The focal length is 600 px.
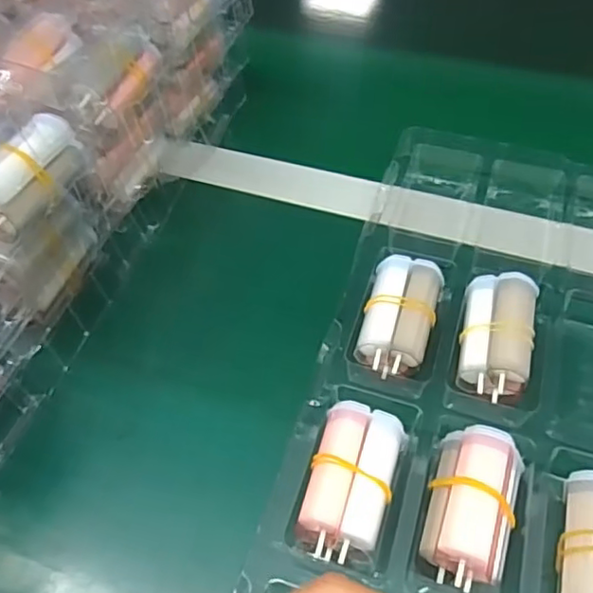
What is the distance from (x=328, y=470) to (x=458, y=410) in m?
0.094

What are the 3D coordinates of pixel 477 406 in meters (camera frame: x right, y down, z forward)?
(0.097, 0.060, 0.322)

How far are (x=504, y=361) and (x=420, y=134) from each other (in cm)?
19.1

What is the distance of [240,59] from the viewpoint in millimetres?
465

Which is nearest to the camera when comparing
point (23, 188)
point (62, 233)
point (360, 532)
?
point (360, 532)

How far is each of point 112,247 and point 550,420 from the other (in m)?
0.272

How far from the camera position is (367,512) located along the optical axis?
0.846 ft

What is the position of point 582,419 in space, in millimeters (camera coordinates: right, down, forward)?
(148, 64, 314)

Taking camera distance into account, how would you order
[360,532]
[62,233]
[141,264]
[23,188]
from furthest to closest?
[141,264], [62,233], [23,188], [360,532]

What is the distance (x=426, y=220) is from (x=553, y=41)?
1.315m

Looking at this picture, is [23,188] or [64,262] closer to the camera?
[23,188]

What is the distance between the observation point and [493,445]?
0.896 feet

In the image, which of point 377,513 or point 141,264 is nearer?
point 377,513

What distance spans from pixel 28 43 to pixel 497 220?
316 millimetres

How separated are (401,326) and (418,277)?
0.113 feet

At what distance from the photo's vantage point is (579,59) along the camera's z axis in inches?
57.81

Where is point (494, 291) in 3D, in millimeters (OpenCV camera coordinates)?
(108, -3, 330)

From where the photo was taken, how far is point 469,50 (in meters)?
1.566

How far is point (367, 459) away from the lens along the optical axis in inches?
10.63

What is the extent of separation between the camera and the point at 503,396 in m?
0.309

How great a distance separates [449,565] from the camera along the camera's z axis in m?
0.250

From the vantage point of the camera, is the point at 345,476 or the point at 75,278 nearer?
the point at 345,476

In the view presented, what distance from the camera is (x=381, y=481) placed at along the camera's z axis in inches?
10.42
